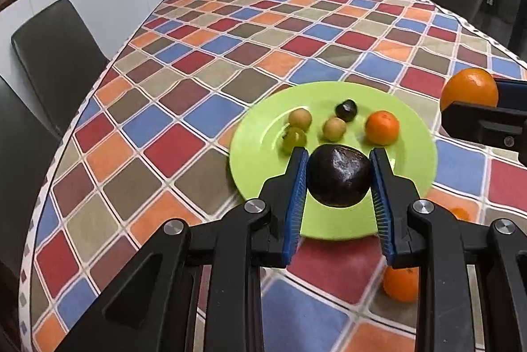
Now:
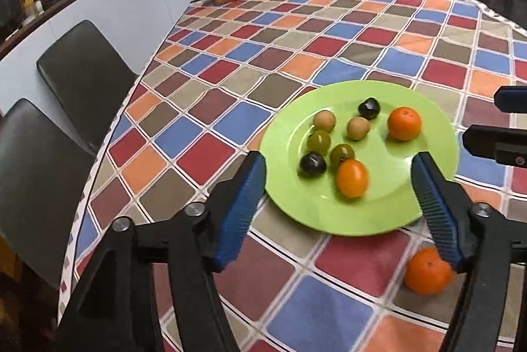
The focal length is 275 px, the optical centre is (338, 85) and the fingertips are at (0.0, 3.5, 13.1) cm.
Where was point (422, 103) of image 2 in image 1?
[401, 109]
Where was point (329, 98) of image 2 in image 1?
[305, 97]
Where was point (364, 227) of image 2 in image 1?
[338, 231]
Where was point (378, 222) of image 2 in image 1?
[354, 226]
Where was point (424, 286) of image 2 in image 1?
[403, 293]
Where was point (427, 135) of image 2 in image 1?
[405, 140]
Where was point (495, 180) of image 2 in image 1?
[473, 188]
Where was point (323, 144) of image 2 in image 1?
[299, 142]
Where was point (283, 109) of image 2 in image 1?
[257, 104]
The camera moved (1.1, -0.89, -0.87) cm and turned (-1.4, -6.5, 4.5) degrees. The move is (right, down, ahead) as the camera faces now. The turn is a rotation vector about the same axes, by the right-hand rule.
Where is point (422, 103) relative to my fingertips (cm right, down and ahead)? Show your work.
Match in image 1: (401, 109)
Lens distortion: too large to triangulate
Estimated depth ≈ 33.5 cm
Right of the camera ≈ 10.6 cm
Down from the camera ≈ 2.2 cm
From the fingertips = (right, down, depth) − fingertips = (10.6, 2.2, 33.5) − (0.0, 3.5, 13.1) = (10.6, -1.3, 20.4) cm
Between the fingers? no
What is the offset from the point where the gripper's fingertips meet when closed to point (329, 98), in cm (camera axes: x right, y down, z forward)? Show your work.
Match in image 1: (305, 97)
Lens distortion: small
With the camera's turn undone = (305, 97) rotated by (1.4, 6.5, -4.5) degrees = (337, 92)
Disparity in x = 337 − 329 = 8 px, too small to triangulate
Estimated depth ≈ 36.7 cm
Right of the camera = (x − centre x) × depth / focal length = (329 − 338) × 36.7 / 275 = -1.2 cm
Down from the camera = (y − centre y) × depth / focal length = (98 − 85) × 36.7 / 275 = 1.7 cm
From the fingertips = (right, down, depth) − fingertips = (-1.2, 1.7, 36.7) − (0.0, 3.5, 13.1) = (-1.2, -1.8, 23.6) cm
Between the fingers? no
